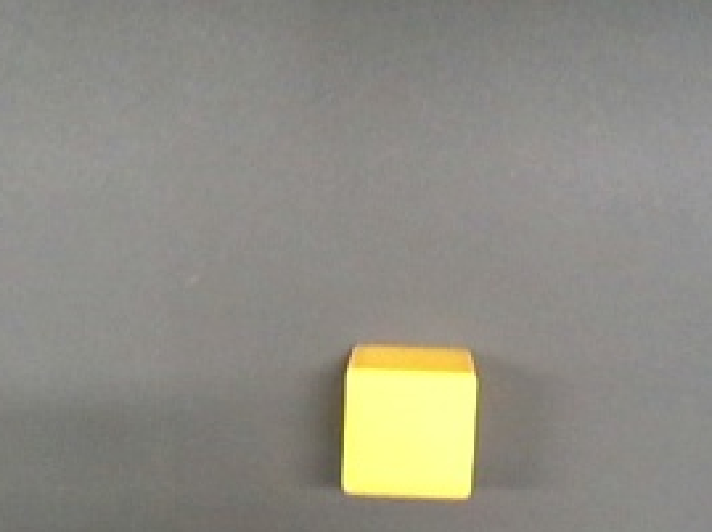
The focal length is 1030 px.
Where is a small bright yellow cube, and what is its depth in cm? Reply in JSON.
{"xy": [411, 400], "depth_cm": 39.7}
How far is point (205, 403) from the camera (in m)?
0.447
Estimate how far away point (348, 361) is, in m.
0.439
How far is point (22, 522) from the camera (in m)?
0.459
